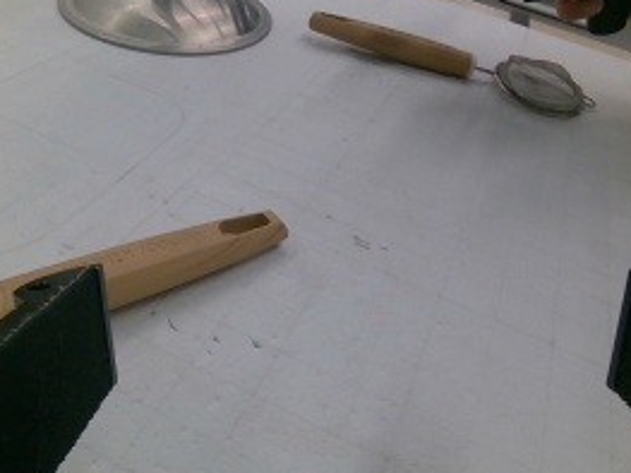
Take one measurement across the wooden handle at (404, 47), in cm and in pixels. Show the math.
Real size ≈ 12.2 cm
Edge pixels: (308, 21), (472, 66)
Apparent size = √((472 − 308)² + (66 − 21)²) = 170 px
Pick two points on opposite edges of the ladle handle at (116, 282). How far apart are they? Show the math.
Real size ≈ 2.1 cm
Edge pixels: (107, 248), (123, 306)
Apparent size = √((123 − 107)² + (306 − 248)²) = 60 px
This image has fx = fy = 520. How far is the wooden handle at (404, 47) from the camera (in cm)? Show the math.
Distance = focal length × real size / apparent size = 520 × 12.2 / 170 = 37.3 cm
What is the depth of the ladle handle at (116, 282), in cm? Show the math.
Distance = focal length × real size / apparent size = 520 × 2.1 / 60 = 18.2 cm
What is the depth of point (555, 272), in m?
0.24
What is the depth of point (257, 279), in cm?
20.9
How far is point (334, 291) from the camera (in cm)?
21.2
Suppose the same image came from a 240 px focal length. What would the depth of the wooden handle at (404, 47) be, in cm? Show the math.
Distance = focal length × real size / apparent size = 240 × 12.2 / 170 = 17.2 cm
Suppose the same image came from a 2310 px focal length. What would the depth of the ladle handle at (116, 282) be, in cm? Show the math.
Distance = focal length × real size / apparent size = 2310 × 2.1 / 60 = 80.8 cm
